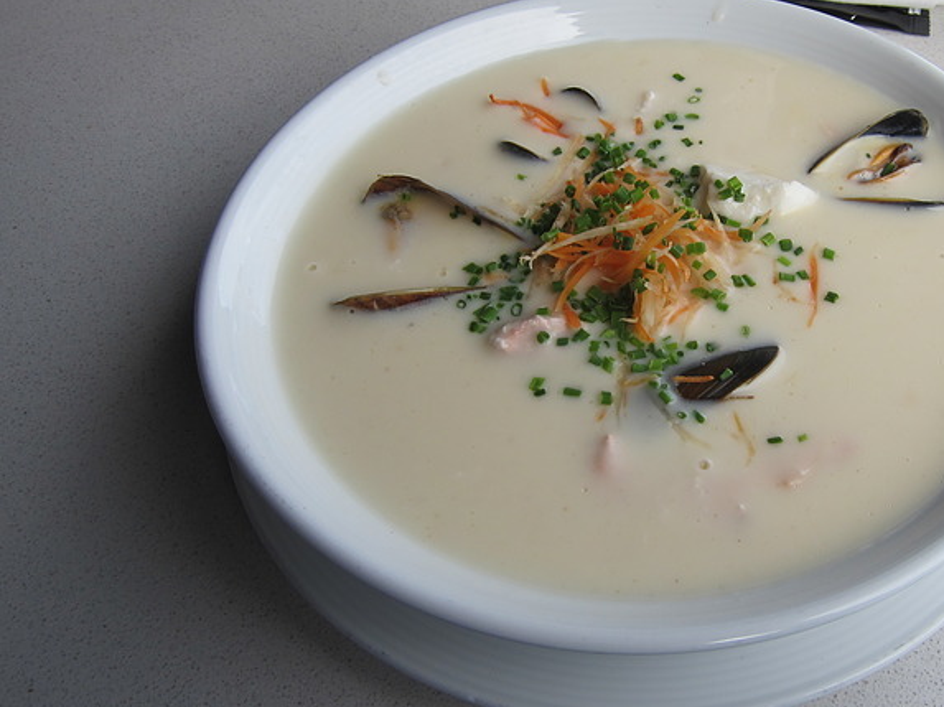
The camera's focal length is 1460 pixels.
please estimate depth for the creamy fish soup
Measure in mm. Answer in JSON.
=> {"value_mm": 418}
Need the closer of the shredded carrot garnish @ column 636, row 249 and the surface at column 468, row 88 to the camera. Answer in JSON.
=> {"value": "shredded carrot garnish @ column 636, row 249"}
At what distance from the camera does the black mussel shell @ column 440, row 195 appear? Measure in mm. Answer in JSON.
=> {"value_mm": 454}
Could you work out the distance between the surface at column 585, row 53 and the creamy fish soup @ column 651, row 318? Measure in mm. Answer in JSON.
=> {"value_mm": 137}
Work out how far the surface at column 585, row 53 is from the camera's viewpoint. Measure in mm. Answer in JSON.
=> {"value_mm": 514}
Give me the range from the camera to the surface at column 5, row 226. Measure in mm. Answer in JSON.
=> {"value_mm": 510}
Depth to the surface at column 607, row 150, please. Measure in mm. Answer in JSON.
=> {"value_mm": 473}
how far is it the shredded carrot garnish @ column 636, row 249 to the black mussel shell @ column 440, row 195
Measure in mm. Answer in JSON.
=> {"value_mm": 70}
